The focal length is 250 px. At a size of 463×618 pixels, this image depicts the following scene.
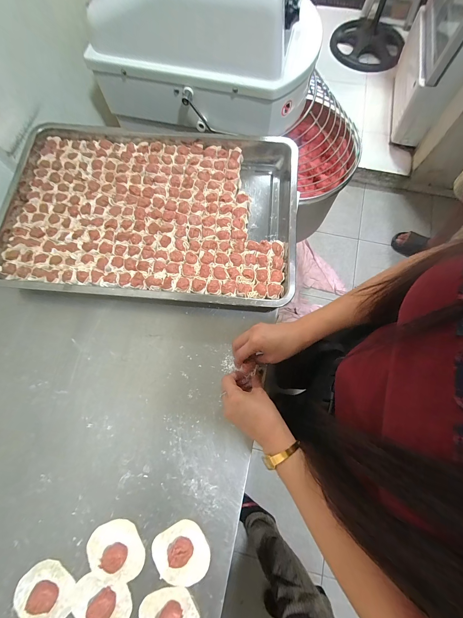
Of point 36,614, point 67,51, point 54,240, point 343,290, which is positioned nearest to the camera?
point 36,614

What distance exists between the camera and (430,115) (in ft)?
4.16

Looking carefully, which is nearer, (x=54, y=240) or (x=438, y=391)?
(x=438, y=391)

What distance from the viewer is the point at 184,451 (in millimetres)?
424

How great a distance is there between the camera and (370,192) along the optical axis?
1.51m

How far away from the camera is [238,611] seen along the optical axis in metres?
0.98

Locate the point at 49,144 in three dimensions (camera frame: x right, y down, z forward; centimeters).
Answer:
(-40.7, -36.4, 57.9)

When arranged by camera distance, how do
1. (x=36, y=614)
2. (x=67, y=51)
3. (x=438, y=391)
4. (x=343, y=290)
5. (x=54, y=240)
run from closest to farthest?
(x=438, y=391), (x=36, y=614), (x=54, y=240), (x=67, y=51), (x=343, y=290)

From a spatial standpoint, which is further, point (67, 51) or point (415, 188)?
point (415, 188)

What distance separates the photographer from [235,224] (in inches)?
20.26

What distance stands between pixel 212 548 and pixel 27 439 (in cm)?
35.6

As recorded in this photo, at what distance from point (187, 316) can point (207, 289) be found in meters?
0.07

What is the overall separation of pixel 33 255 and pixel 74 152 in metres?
0.26

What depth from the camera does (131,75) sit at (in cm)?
60.9

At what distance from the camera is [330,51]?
1808 mm

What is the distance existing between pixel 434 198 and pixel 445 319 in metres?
1.79

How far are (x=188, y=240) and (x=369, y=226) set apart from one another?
1332 millimetres

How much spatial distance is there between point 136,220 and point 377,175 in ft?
5.02

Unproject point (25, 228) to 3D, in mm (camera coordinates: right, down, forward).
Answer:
(-417, -161, 521)

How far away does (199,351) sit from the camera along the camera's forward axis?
0.47 metres

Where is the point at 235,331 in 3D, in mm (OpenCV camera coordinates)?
(7, 45, 486)

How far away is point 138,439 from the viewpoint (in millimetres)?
432

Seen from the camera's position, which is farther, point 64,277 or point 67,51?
point 67,51
